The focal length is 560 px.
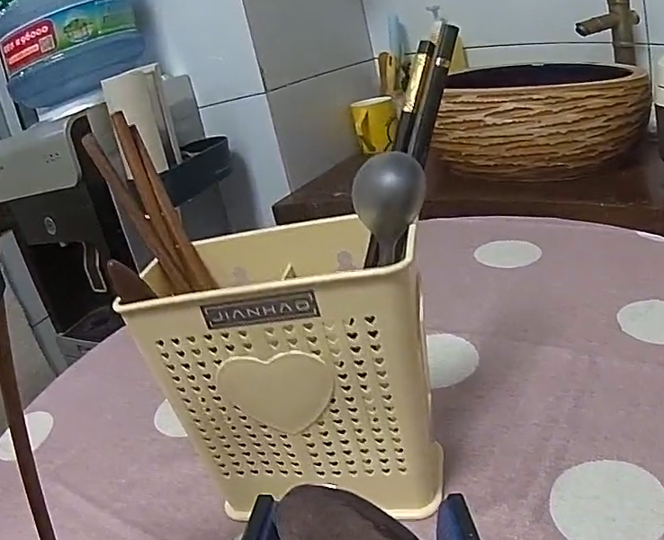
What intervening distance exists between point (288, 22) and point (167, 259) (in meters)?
0.78

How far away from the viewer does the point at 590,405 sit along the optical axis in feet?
1.08

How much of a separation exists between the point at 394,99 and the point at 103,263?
0.63 meters

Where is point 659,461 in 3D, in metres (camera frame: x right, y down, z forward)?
(0.194, 0.106, 0.271)

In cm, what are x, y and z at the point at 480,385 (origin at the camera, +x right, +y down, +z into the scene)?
(10.5, 8.0, 37.7)

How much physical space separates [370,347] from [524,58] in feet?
3.26

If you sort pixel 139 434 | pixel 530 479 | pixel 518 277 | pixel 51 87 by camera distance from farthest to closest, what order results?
1. pixel 51 87
2. pixel 518 277
3. pixel 139 434
4. pixel 530 479

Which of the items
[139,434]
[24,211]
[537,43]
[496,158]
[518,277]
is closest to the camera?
[139,434]

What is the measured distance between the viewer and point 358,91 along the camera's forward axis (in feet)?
3.73

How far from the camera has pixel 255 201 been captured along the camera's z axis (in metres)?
1.02

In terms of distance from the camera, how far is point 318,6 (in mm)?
1009

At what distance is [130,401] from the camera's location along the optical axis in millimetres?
460

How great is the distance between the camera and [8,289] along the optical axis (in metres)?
0.99

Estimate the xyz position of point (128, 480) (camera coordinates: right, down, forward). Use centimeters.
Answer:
(-15.1, 14.8, 36.4)

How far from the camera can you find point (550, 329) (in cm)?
42.0

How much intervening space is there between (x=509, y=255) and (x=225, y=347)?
38.6 cm

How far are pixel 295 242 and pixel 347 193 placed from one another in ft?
1.96

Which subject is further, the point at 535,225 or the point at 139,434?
the point at 535,225

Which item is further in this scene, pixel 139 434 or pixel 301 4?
pixel 301 4

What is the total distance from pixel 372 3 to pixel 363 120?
30.5 centimetres

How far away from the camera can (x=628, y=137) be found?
696 millimetres

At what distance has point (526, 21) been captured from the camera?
988mm

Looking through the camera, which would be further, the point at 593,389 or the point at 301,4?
the point at 301,4
